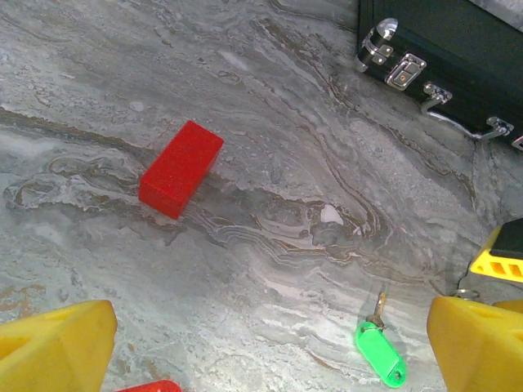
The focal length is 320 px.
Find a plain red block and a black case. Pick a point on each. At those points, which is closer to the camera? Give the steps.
Plain red block: pixel (181, 167), depth ≈ 20.6 cm
Black case: pixel (441, 49), depth ≈ 34.2 cm
Comparison: 20.6 < 34.2
Answer: plain red block
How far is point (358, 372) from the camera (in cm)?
21.7
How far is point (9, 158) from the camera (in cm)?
19.9
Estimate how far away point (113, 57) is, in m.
0.265
